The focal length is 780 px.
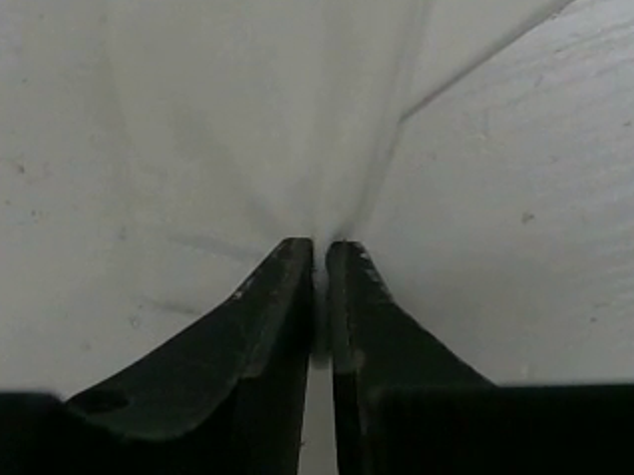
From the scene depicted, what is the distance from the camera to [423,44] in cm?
15.3

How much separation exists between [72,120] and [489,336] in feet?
0.34

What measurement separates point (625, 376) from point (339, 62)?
83 millimetres

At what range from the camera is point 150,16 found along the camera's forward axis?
169 mm

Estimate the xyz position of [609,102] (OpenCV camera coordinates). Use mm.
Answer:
(56, -26, 144)

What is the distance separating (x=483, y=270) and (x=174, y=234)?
2.62 inches

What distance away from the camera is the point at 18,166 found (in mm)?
180

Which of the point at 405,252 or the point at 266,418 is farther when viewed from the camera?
the point at 405,252

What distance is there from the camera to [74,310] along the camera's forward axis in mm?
179

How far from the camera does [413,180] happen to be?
15.6 cm

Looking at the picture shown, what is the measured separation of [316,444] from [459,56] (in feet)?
0.28

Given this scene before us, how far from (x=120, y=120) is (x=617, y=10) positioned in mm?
106

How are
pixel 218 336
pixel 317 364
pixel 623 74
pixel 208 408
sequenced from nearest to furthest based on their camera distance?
pixel 208 408, pixel 218 336, pixel 623 74, pixel 317 364

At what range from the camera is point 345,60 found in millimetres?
158

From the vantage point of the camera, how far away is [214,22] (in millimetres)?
165

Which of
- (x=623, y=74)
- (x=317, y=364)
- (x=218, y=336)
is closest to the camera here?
(x=218, y=336)

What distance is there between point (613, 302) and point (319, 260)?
0.190ft

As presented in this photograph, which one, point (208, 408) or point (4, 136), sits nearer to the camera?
point (208, 408)

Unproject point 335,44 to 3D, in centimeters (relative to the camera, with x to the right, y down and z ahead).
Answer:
(0.4, -4.0, 15.8)

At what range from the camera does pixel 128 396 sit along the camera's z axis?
0.255 feet

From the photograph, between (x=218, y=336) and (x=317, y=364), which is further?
(x=317, y=364)

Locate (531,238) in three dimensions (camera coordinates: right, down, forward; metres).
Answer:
(0.042, 0.000, 0.150)

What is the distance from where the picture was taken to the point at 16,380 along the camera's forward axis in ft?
0.60
